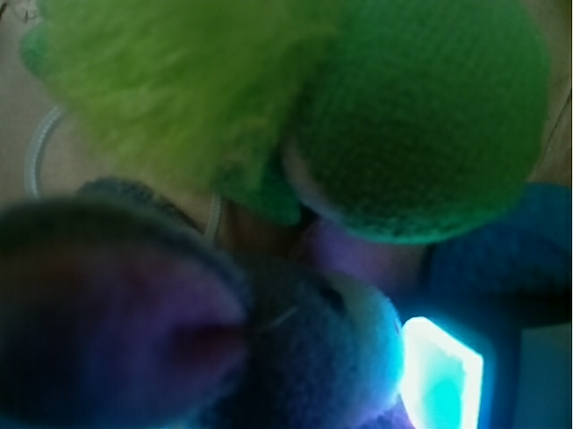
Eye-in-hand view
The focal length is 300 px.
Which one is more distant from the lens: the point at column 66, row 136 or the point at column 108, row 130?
The point at column 66, row 136.
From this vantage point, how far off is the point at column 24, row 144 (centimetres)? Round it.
Approximately 6 cm.
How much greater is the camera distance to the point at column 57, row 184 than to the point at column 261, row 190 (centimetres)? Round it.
Approximately 3 cm.
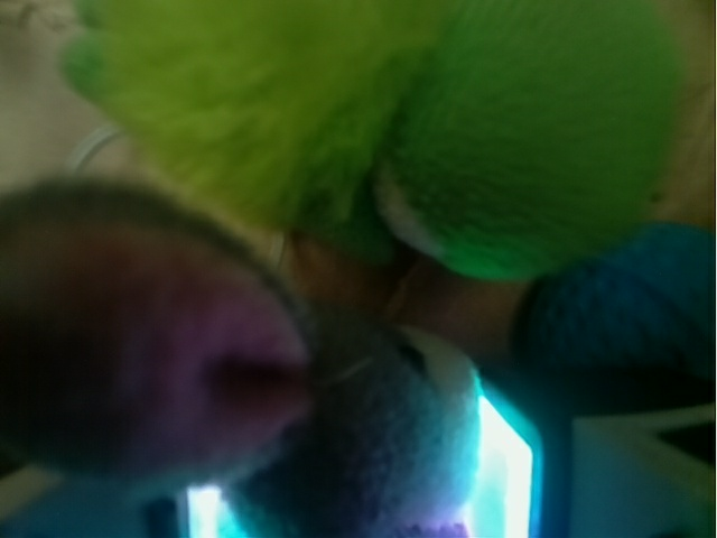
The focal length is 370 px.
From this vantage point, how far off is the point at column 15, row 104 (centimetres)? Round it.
Approximately 6 cm.
